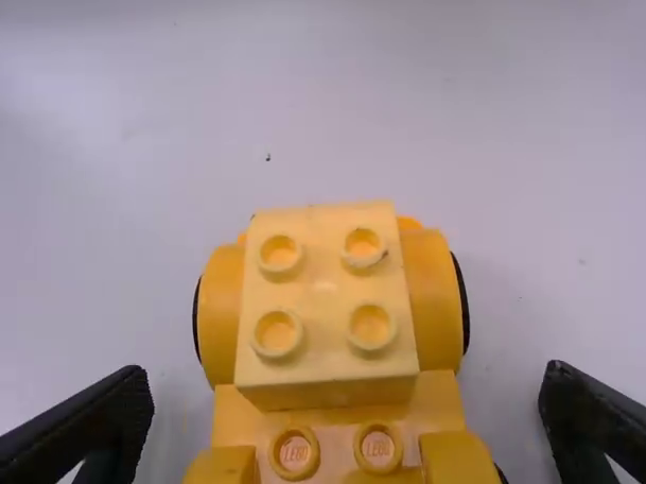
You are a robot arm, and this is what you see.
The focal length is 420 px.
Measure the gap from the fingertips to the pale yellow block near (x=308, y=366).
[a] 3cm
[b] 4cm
a
